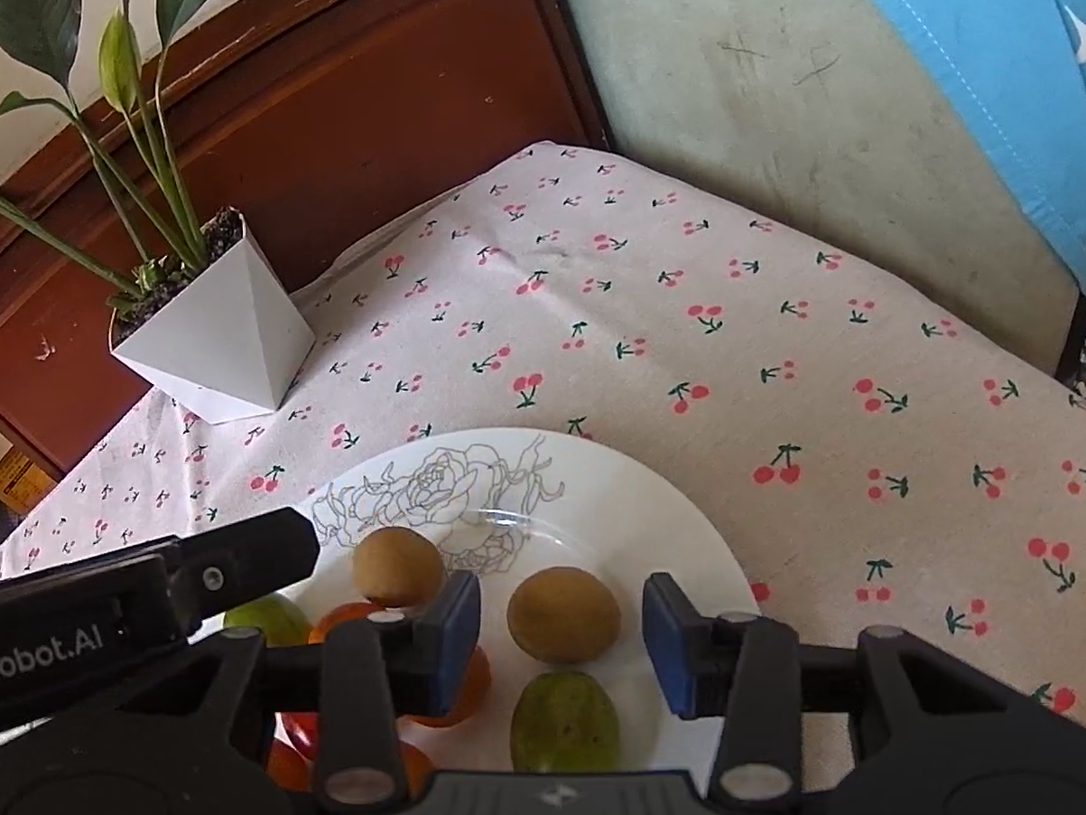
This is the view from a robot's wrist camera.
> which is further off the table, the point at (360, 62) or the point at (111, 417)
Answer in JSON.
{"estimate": "point at (360, 62)"}
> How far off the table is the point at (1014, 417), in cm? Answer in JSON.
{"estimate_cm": 0.0}
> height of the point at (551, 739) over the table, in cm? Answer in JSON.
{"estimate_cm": 2.7}
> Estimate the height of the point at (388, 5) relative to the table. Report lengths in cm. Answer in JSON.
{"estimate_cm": 12.6}
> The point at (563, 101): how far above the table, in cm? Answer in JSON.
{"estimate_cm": 1.5}
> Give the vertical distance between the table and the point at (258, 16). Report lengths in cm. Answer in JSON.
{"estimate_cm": 16.1}
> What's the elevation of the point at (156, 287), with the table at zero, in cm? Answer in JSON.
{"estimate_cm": 8.5}
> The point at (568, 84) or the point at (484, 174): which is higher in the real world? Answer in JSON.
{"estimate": "point at (568, 84)"}
